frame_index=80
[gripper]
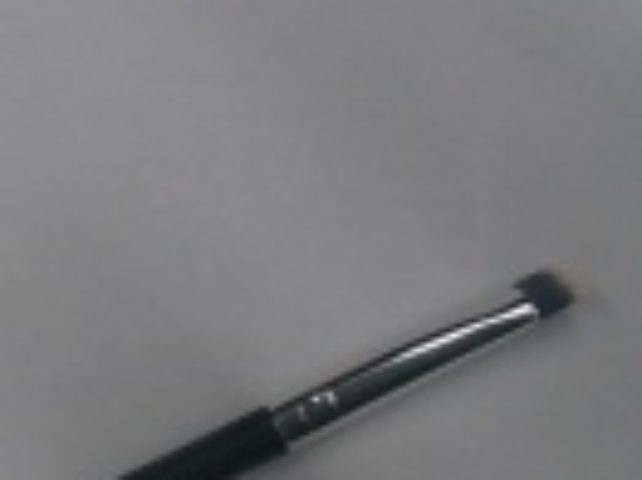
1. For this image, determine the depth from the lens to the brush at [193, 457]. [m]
approximately 0.157 meters
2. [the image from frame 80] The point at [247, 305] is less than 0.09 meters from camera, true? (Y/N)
N
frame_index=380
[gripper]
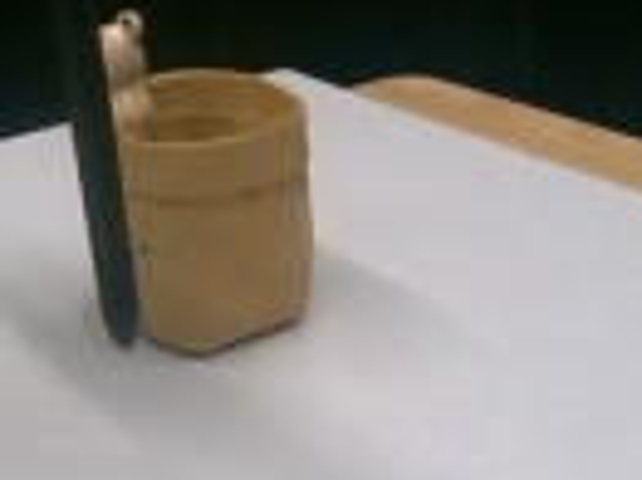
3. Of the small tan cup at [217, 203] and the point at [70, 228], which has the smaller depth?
the small tan cup at [217, 203]
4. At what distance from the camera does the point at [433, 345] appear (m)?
approximately 0.369 meters
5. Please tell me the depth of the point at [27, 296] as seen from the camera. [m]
approximately 0.400 meters
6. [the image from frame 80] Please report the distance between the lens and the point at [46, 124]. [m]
approximately 0.169 meters
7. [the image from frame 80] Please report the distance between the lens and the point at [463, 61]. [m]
approximately 0.175 meters
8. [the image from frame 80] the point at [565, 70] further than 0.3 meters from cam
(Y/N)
N
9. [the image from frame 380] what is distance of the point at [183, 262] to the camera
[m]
approximately 0.344 meters
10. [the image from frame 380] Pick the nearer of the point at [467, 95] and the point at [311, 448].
the point at [311, 448]
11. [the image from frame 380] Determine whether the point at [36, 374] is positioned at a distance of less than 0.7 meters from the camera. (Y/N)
Y
